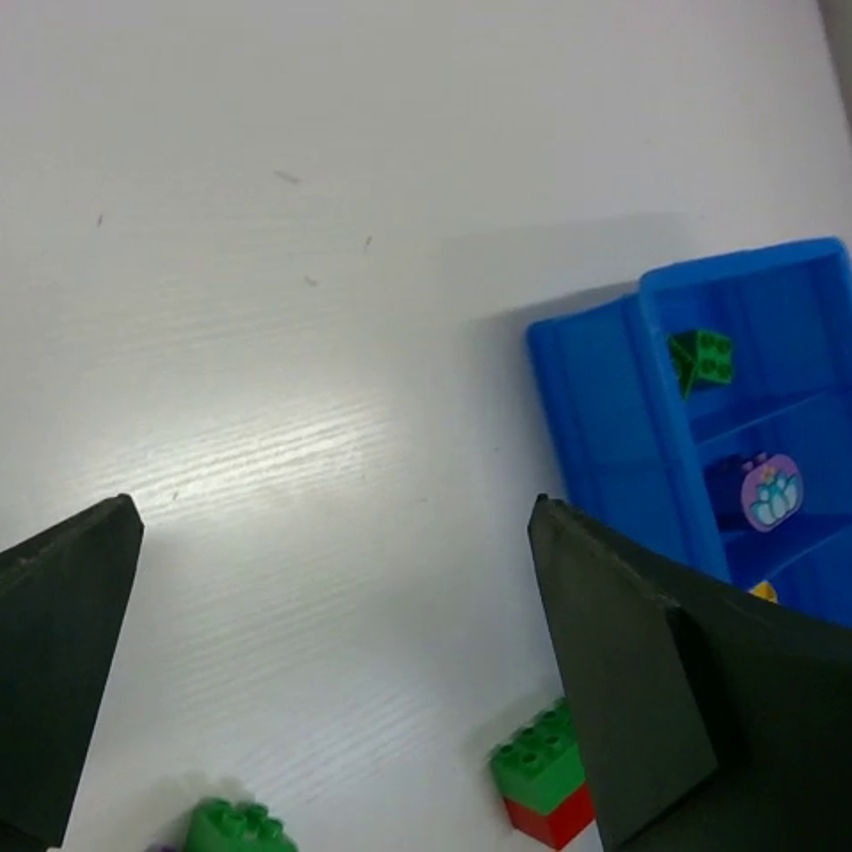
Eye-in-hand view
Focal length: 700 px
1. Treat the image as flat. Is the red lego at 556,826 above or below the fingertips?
below
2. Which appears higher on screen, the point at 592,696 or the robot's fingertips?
the robot's fingertips
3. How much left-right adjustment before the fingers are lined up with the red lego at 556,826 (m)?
0.097 right
